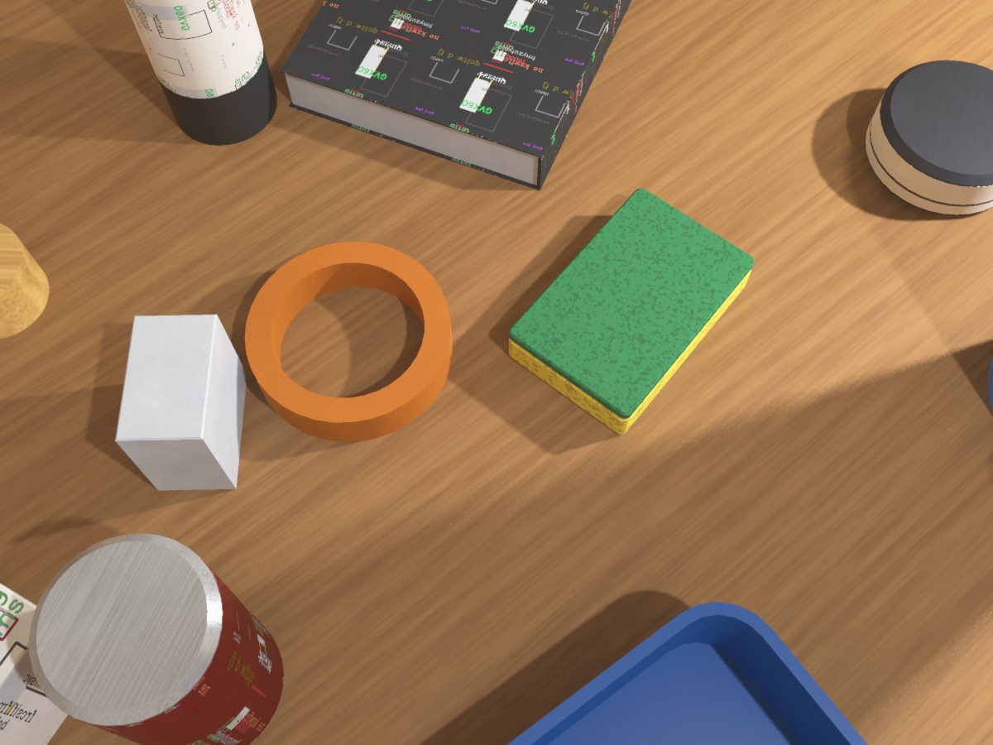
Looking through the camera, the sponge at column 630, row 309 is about 52.3 cm away.
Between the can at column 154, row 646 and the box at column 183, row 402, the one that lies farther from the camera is the box.
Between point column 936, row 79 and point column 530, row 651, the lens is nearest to point column 530, row 651.
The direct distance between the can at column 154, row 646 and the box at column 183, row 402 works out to 13.2 cm.
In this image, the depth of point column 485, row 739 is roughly 45.9 cm.
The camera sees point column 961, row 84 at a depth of 57.2 cm.
